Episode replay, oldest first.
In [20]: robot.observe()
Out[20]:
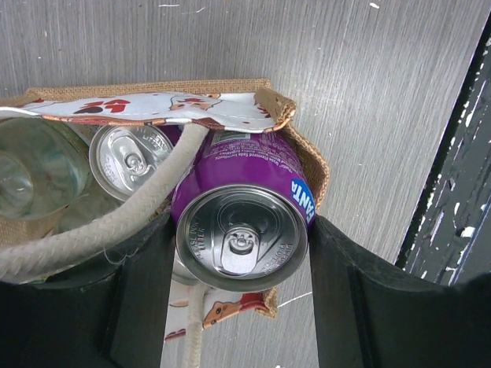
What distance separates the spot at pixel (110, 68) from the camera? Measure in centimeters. 27.4 cm
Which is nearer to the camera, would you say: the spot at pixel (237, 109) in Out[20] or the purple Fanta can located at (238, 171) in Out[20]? The purple Fanta can located at (238, 171) in Out[20]
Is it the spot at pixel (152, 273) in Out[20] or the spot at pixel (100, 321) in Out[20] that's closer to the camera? The spot at pixel (100, 321) in Out[20]
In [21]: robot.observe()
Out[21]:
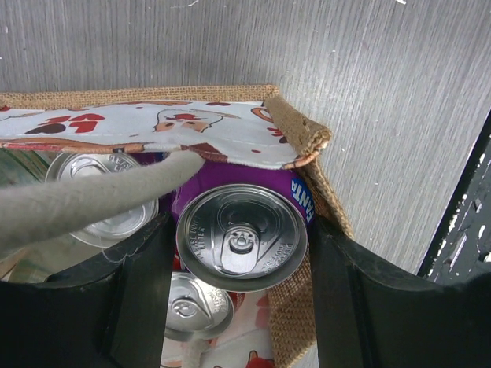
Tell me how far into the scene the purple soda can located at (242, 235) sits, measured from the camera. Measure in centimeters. 12.7 cm
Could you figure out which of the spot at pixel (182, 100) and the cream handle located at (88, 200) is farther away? The spot at pixel (182, 100)
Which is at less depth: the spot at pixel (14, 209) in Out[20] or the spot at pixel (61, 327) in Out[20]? The spot at pixel (61, 327) in Out[20]
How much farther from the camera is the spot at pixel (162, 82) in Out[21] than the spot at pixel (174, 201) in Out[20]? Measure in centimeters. 10.3 cm
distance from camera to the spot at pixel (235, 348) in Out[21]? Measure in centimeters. 16.4 cm
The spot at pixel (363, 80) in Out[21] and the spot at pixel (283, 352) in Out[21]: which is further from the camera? The spot at pixel (363, 80) in Out[21]
